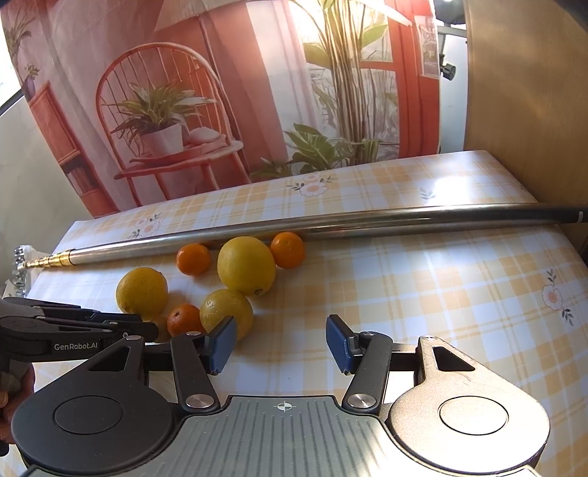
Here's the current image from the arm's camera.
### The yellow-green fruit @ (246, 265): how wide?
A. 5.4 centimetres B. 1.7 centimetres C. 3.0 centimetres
A

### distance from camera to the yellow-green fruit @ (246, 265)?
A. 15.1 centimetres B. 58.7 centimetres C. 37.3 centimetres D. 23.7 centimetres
D

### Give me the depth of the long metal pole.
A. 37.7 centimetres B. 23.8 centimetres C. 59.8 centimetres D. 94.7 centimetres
B

